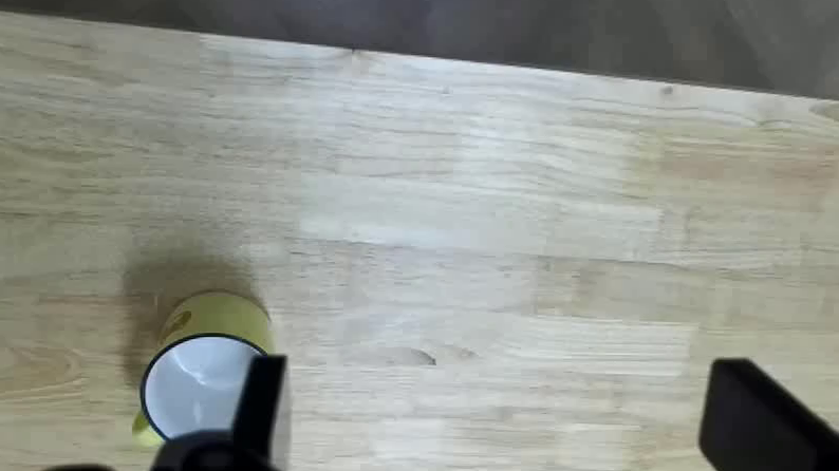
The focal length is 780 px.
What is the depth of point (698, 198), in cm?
60.0
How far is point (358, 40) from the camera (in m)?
1.340
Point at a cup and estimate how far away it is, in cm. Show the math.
Pixel: (218, 326)
Edge pixels: (158, 444), (240, 296)
Apparent size = √((240 - 158)² + (444 - 296)²) = 169 px
Actual size ≈ 11.9 cm
Distance = focal length · actual size / apparent size = 780 · 11.9 / 169 = 54.9 cm
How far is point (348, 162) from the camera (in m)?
0.556
